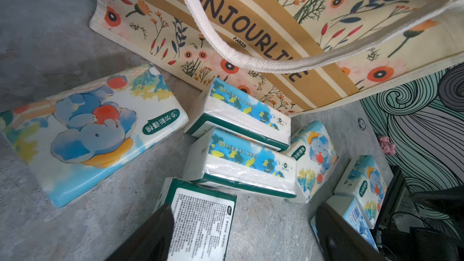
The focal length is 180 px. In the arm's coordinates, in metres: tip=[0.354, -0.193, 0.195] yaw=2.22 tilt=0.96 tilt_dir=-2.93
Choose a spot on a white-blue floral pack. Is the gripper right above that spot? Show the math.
White-blue floral pack: pixel (77, 134)
Spot straight below the gripper: (185, 193)
Error right in the image: about -0.107 m
Error up in the image: about 0.051 m
Image right, in the arm's axes = (cos(yaw), sin(yaw)) = (cos(2.22), sin(2.22)) = (-0.605, 0.797)
Image up, in the arm's axes = (-sin(yaw), cos(yaw)) = (-0.797, -0.605)
Move = error right * image right + error up * image up = -0.107 * (-0.605, 0.797) + 0.051 * (-0.797, -0.605) = (0.024, -0.116) m
Target = tip + move = (0.354, -0.193) + (0.024, -0.116) = (0.378, -0.309) m
Length of the move = sqrt(0.024^2 + (-0.116)^2) = 0.118 m
Lined up (within 0.02 m)? 0.118 >= 0.02, so no
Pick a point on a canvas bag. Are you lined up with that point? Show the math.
Canvas bag: pixel (368, 19)
Spot straight below the gripper: (185, 193)
Error right in the image: about 0.126 m
Error up in the image: about 0.158 m
Image right, in the arm's axes = (cos(yaw), sin(yaw)) = (cos(2.22), sin(2.22)) = (-0.605, 0.797)
Image up, in the arm's axes = (-sin(yaw), cos(yaw)) = (-0.797, -0.605)
Move = error right * image right + error up * image up = 0.126 * (-0.605, 0.797) + 0.158 * (-0.797, -0.605) = (-0.202, 0.005) m
Target = tip + move = (0.354, -0.193) + (-0.202, 0.005) = (0.152, -0.188) m
Length of the move = sqrt((-0.202)^2 + 0.005^2) = 0.202 m
Lined up (within 0.02 m)? 0.202 >= 0.02, so no
